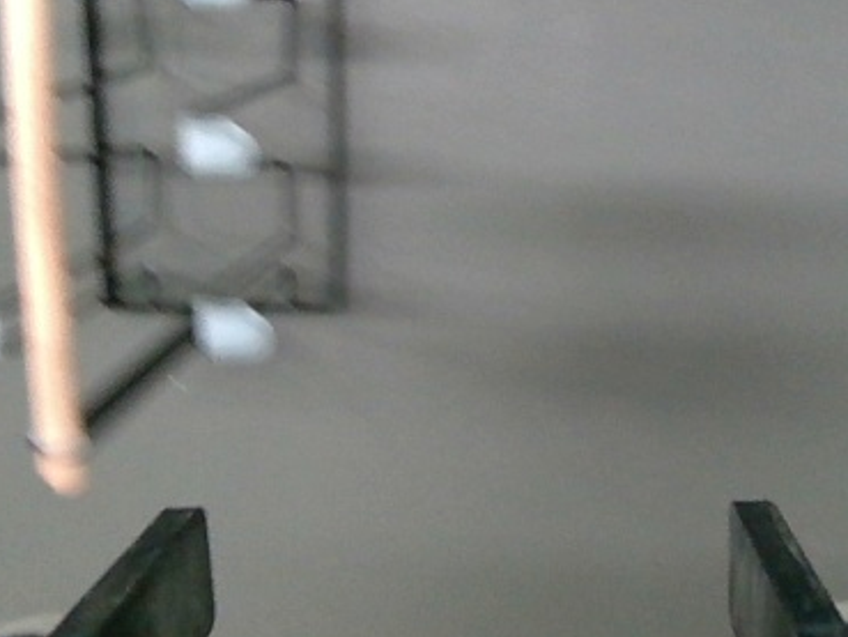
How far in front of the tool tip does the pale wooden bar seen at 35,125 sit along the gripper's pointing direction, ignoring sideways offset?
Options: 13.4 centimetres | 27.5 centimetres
13.4 centimetres

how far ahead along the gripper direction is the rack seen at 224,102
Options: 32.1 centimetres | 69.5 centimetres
32.1 centimetres

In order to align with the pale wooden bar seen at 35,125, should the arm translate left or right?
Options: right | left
left

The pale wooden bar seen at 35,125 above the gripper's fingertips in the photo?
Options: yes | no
yes

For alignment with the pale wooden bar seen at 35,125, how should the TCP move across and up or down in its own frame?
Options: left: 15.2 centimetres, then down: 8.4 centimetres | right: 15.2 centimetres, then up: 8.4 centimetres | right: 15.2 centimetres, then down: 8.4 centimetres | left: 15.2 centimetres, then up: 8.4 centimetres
left: 15.2 centimetres, then up: 8.4 centimetres

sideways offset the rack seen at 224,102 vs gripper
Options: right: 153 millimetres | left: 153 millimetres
left: 153 millimetres

